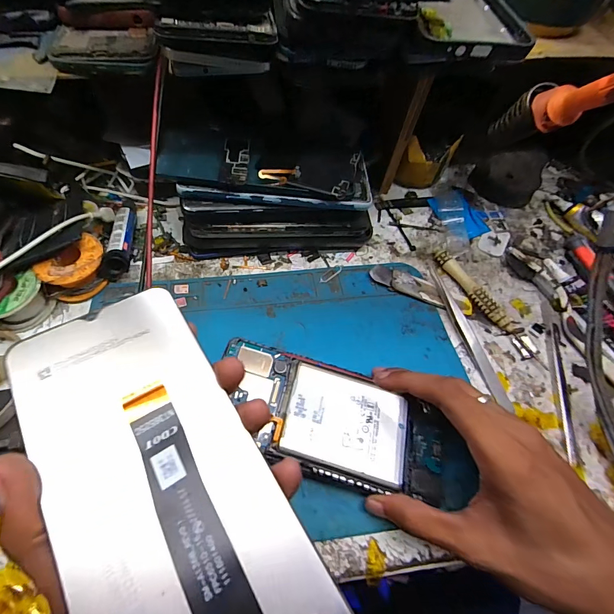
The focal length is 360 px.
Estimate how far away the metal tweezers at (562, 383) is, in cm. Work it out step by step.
Edge pixels: (548, 301), (572, 466)
True span parallel to the image plane: about 13.1 cm
Apparent span = sqrt((572 - 548)^2 + (466 - 301)^2) = 167 px
Depth = focal length * true span / apparent span = 360 * 13.1 / 167 = 28.2 cm
